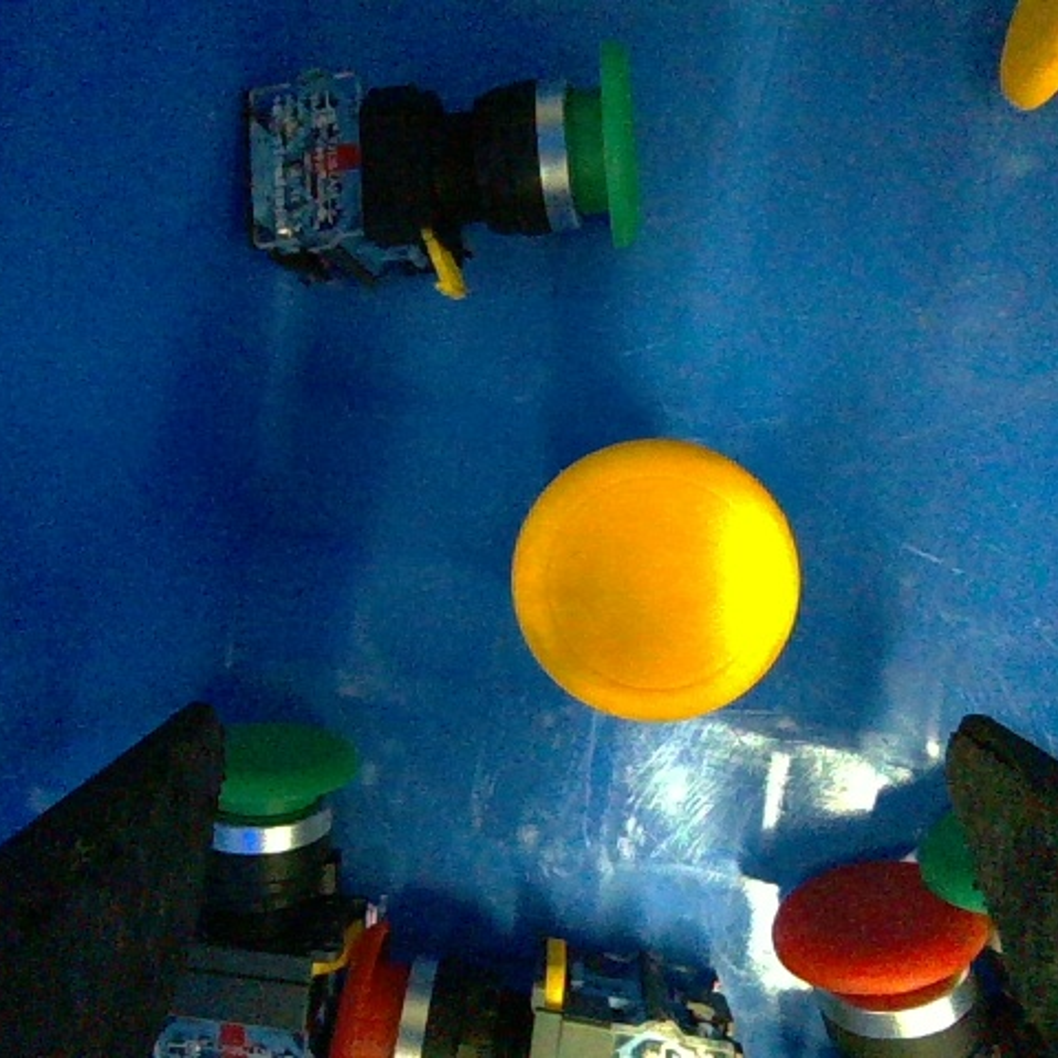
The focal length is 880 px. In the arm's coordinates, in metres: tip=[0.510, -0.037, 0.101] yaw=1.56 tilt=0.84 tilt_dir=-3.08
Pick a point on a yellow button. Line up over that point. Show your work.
Yellow button: at (655, 580)
Going straight down, the gripper lands at: (558, 775)
Offset right in the picture: about 0.012 m
Offset up in the picture: about 0.019 m
Picture right, in the arm's axes = (cos(yaw), sin(yaw)) = (cos(1.56), sin(1.56)) = (0.011, 1.000)
Picture up, in the arm's axes = (-sin(yaw), cos(yaw)) = (-1.000, 0.011)
Move = offset right * picture right + offset up * picture up = 0.012 * (0.011, 1.000) + 0.019 * (-1.000, 0.011) = (-0.019, 0.012) m
Goal = tip + move = (0.510, -0.037) + (-0.019, 0.012) = (0.491, -0.025) m
Length of the move = sqrt((-0.019)^2 + 0.012^2) = 0.022 m
Lined up already (within 0.02 m)? 0.022 >= 0.02, so no
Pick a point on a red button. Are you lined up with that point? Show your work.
Red button: at (882, 926)
Going straight down, the gripper lands at: (558, 775)
Offset right in the picture: about 0.060 m
Offset up in the picture: about -0.027 m
Picture right, in the arm's axes = (cos(yaw), sin(yaw)) = (cos(1.56), sin(1.56)) = (0.011, 1.000)
Picture up, in the arm's axes = (-sin(yaw), cos(yaw)) = (-1.000, 0.011)
Move = offset right * picture right + offset up * picture up = 0.060 * (0.011, 1.000) + (-0.027) * (-1.000, 0.011) = (0.028, 0.060) m
Goal = tip + move = (0.510, -0.037) + (0.028, 0.060) = (0.538, 0.023) m
Length of the move = sqrt(0.028^2 + 0.060^2) = 0.066 m
Lined up (within 0.02 m)? 0.066 >= 0.02, so no
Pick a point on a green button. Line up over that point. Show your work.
Green button: at (450, 166)
Going straight down, the gripper lands at: (558, 775)
Offset right in the picture: about -0.021 m
Offset up in the picture: about 0.107 m
Picture right, in the arm's axes = (cos(yaw), sin(yaw)) = (cos(1.56), sin(1.56)) = (0.011, 1.000)
Picture up, in the arm's axes = (-sin(yaw), cos(yaw)) = (-1.000, 0.011)
Move = offset right * picture right + offset up * picture up = -0.021 * (0.011, 1.000) + 0.107 * (-1.000, 0.011) = (-0.107, -0.020) m
Goal = tip + move = (0.510, -0.037) + (-0.107, -0.020) = (0.403, -0.057) m
Length of the move = sqrt((-0.107)^2 + (-0.020)^2) = 0.109 m
Lined up already (within 0.02 m)? 0.109 >= 0.02, so no
